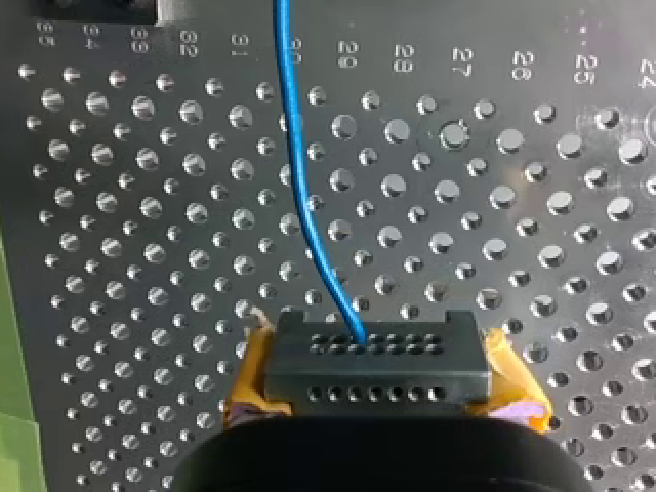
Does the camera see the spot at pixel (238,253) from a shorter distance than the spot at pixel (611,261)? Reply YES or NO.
NO

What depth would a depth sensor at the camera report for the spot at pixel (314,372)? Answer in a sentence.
The spot at pixel (314,372) sits about 10.9 centimetres away.

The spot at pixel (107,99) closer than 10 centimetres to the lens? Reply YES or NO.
NO

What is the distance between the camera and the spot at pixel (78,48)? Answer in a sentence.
It's 24.5 centimetres away.

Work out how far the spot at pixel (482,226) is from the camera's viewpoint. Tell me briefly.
22.5 centimetres.

